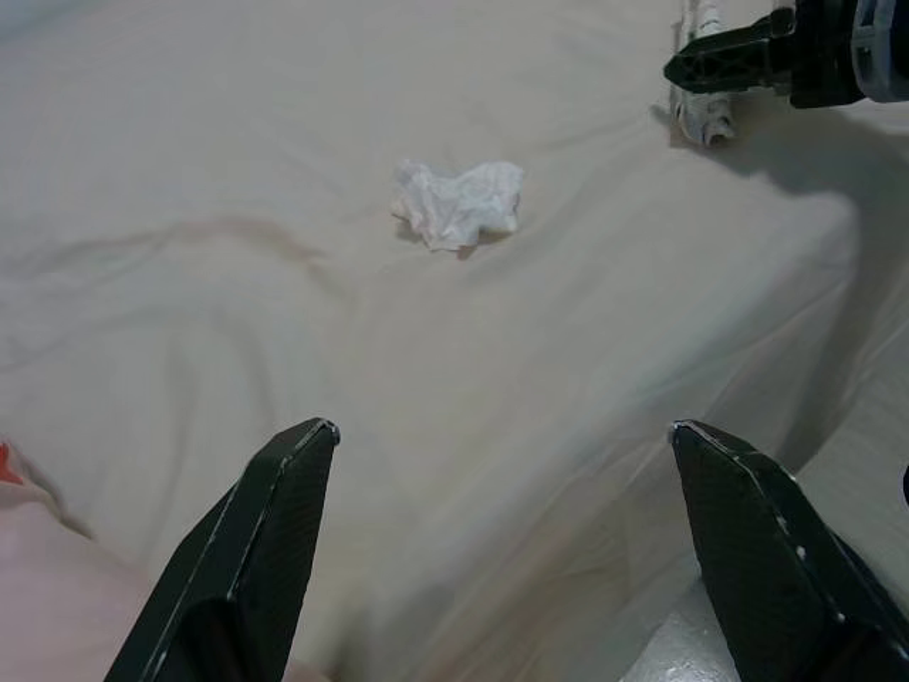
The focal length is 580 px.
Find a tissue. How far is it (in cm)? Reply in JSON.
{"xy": [458, 203], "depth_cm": 32.6}
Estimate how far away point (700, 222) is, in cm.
30.6
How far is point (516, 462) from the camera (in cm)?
25.0
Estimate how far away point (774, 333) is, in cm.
29.5
